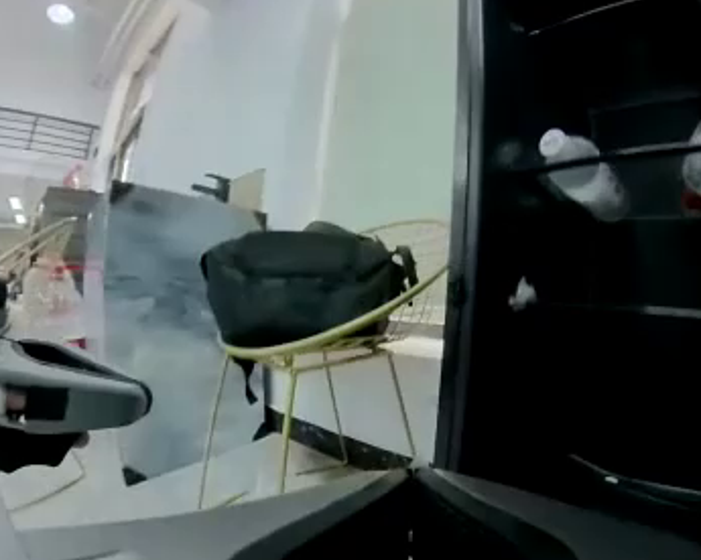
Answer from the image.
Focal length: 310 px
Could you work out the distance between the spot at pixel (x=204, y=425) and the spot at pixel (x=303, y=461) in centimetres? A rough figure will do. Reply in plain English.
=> That's roughly 32 cm.
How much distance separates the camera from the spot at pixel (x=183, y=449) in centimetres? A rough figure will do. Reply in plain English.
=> The depth is 80 cm.
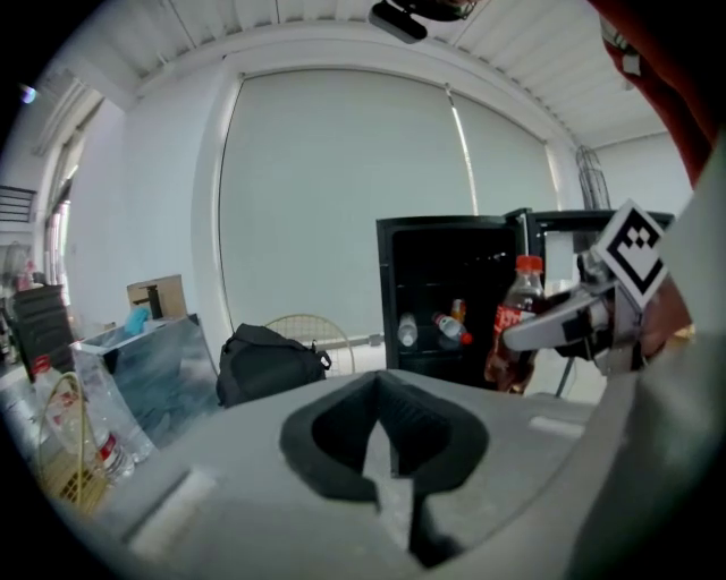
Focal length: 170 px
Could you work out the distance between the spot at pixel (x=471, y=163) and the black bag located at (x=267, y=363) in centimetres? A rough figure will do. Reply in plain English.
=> That's roughly 175 cm.
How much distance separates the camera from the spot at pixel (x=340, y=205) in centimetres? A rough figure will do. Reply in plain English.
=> The depth is 92 cm.
